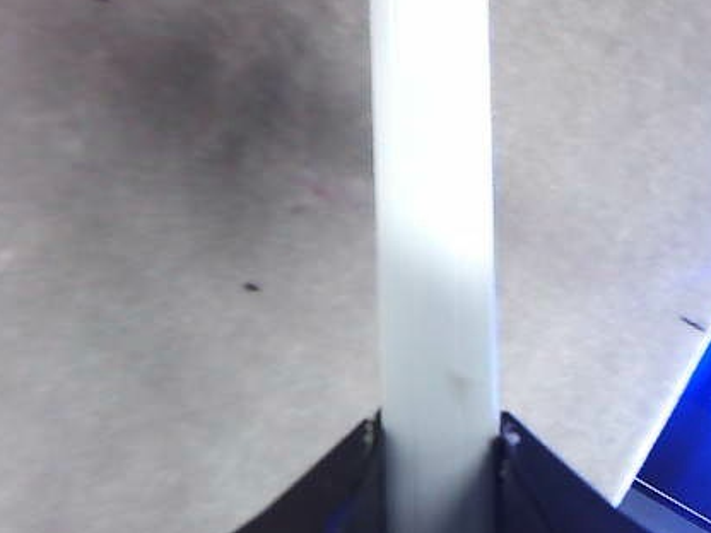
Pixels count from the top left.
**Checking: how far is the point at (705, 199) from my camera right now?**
10 inches

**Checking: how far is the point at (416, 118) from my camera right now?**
4 inches

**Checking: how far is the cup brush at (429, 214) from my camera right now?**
4 inches

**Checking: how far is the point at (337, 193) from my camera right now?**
11 inches

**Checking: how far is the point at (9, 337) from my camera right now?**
12 inches

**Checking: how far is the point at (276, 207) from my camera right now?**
11 inches

